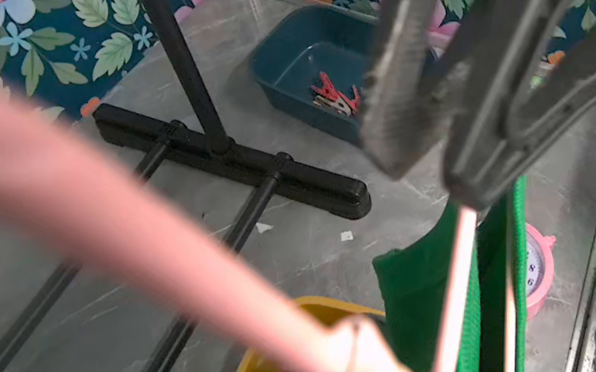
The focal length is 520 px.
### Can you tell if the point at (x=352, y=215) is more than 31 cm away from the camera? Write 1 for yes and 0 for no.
1

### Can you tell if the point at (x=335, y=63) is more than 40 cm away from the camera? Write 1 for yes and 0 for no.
1

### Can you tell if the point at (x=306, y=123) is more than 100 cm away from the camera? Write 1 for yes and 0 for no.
0

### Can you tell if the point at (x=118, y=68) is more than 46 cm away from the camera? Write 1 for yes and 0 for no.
1

